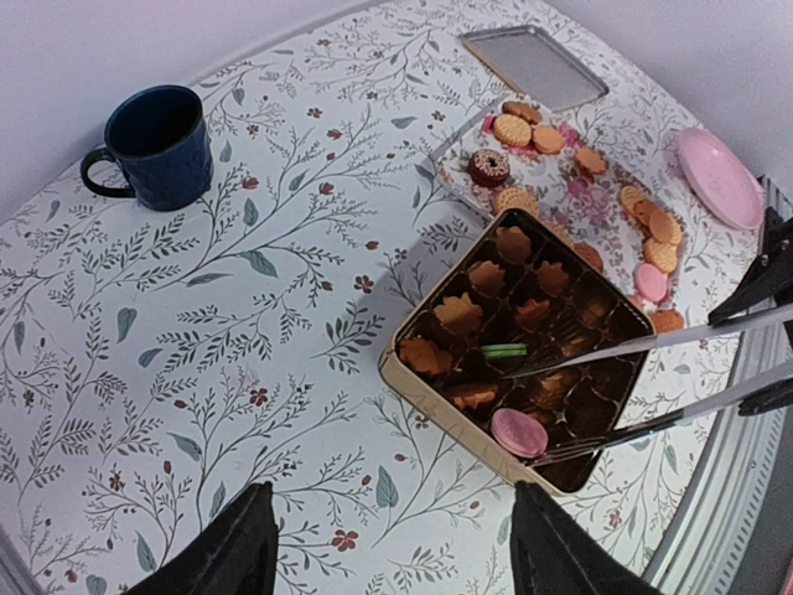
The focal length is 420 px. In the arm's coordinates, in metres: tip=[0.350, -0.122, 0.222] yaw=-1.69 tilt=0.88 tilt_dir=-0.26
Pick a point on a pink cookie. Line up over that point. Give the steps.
Pink cookie: at (518, 433)
Going straight down, the gripper lands at: (343, 481)
Offset right in the image ≈ 0.115 m
Offset up in the image ≈ 0.033 m
Image right, in the arm's axes = (cos(yaw), sin(yaw)) = (cos(-1.69), sin(-1.69)) = (-0.119, -0.993)
Image up, in the arm's axes = (-sin(yaw), cos(yaw)) = (0.993, -0.119)
Move = offset right · image right + offset up · image up = 0.115 · (-0.119, -0.993) + 0.033 · (0.993, -0.119) = (0.019, -0.118) m
Goal = tip + move = (0.350, -0.122) + (0.019, -0.118) = (0.369, -0.240) m
Length of the move = √(0.019² + (-0.118)²) = 0.120 m
Lined up already (within 0.02 m)? 0.120 ≥ 0.02, so no
